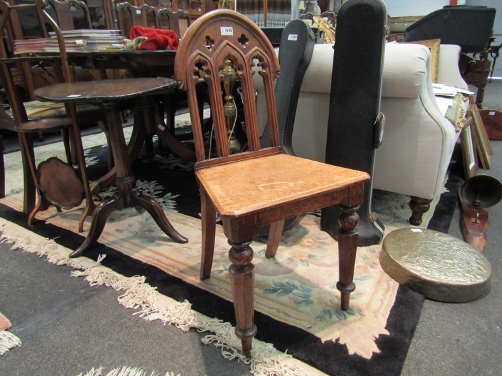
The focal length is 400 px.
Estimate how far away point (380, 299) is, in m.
1.399
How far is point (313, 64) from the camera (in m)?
1.700
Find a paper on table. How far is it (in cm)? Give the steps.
Position in the image: (448, 90)
Opposite edges: (432, 87), (473, 93)
Apparent size = sqrt((473 - 432)**2 + (93 - 87)**2) = 41 px
Actual size ~ 21.4 cm
Distance = focal length * actual size / apparent size = 400 * 21.4 / 41 = 208.8 cm
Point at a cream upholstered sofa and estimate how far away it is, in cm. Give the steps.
Position in the image: (404, 119)
Opposite edges: (259, 89), (453, 144)
Apparent size = sqrt((453 - 259)**2 + (144 - 89)**2) = 202 px
Actual size ~ 82.9 cm
Distance = focal length * actual size / apparent size = 400 * 82.9 / 202 = 164.2 cm
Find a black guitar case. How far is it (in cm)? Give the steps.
Position in the image: (289, 90)
Opposite edges: (268, 233), (297, 19)
Apparent size = sqrt((297 - 268)**2 + (233 - 19)**2) = 216 px
Actual size ~ 91.4 cm
Distance = focal length * actual size / apparent size = 400 * 91.4 / 216 = 169.3 cm
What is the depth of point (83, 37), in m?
1.927
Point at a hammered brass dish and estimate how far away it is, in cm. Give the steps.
Position in the image: (436, 265)
Opposite edges: (382, 245), (488, 283)
Apparent size = sqrt((488 - 382)**2 + (283 - 245)**2) = 113 px
Actual size ~ 40.2 cm
Distance = focal length * actual size / apparent size = 400 * 40.2 / 113 = 142.3 cm
